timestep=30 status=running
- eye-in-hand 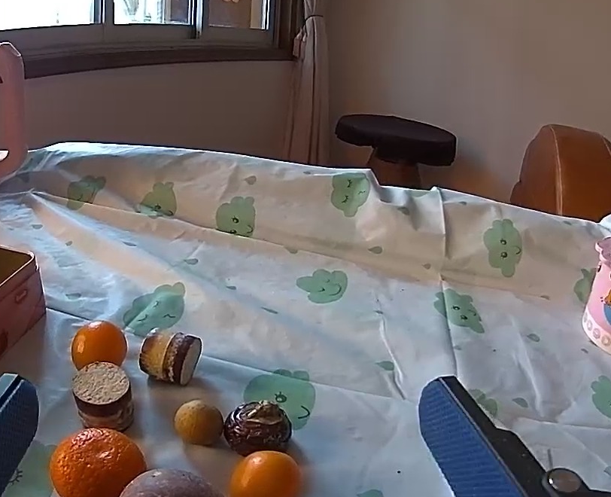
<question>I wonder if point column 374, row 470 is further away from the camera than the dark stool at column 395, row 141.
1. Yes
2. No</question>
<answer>2.</answer>
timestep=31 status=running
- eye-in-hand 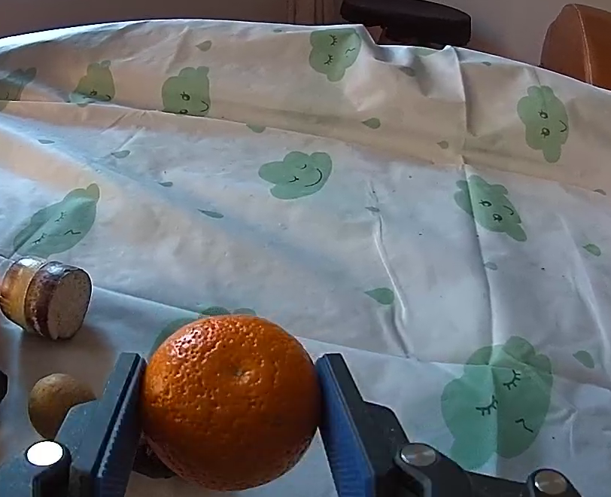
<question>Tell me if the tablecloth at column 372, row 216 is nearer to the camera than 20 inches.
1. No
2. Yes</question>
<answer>2.</answer>
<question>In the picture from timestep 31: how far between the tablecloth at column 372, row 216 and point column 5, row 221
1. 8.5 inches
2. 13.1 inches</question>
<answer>1.</answer>
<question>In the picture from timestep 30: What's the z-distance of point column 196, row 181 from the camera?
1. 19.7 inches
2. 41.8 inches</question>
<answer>1.</answer>
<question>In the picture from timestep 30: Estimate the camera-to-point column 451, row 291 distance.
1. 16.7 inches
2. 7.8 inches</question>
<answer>1.</answer>
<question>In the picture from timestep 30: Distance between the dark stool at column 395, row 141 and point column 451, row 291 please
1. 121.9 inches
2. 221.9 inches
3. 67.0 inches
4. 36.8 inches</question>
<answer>3.</answer>
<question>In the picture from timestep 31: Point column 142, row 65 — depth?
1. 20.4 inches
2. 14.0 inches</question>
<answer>2.</answer>
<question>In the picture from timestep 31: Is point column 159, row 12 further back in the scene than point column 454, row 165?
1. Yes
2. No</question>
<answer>1.</answer>
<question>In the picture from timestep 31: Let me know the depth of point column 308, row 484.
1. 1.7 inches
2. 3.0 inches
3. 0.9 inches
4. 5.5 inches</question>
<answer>4.</answer>
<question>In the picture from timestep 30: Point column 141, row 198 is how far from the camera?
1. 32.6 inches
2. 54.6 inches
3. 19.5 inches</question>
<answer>3.</answer>
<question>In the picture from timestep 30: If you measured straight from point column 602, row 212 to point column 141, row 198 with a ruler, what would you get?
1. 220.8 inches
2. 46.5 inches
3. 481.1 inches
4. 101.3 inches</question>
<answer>2.</answer>
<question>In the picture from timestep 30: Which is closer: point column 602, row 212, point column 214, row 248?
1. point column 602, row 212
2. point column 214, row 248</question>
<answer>2.</answer>
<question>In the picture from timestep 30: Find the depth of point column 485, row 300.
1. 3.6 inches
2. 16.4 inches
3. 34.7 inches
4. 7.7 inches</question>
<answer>2.</answer>
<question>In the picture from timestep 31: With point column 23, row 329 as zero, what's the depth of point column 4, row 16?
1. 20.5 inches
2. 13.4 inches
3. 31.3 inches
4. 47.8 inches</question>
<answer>3.</answer>
